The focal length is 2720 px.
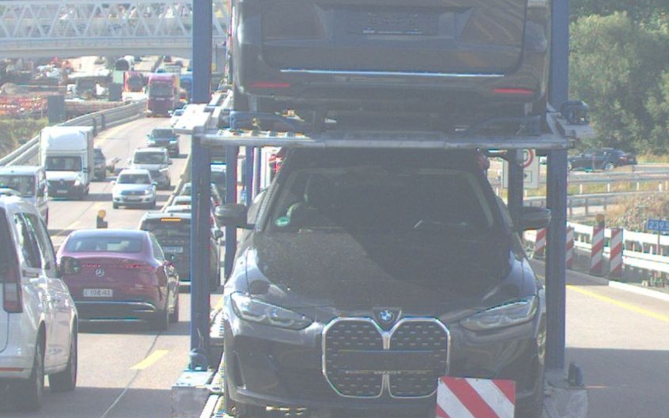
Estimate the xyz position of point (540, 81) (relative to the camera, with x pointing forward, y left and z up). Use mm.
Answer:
(15326, -1161, 712)

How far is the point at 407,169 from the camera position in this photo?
16525 mm

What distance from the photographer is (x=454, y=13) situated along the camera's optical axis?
15.3 metres

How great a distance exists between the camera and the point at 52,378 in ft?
72.4

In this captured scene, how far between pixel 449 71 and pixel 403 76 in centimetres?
27

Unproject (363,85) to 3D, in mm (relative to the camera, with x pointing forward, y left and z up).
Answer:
(15297, -161, 687)

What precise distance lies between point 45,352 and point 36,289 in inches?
20.0

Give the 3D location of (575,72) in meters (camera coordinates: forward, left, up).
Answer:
(15.53, -1.38, 0.77)

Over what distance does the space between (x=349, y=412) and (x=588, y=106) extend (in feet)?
9.95

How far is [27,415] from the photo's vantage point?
21.7 m

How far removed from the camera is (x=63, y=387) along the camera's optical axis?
22.5 meters

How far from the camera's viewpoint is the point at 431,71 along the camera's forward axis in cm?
1530

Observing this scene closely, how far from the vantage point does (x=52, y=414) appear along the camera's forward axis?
21824 millimetres

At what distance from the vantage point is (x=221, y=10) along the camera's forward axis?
716 inches

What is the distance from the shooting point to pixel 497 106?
16140mm
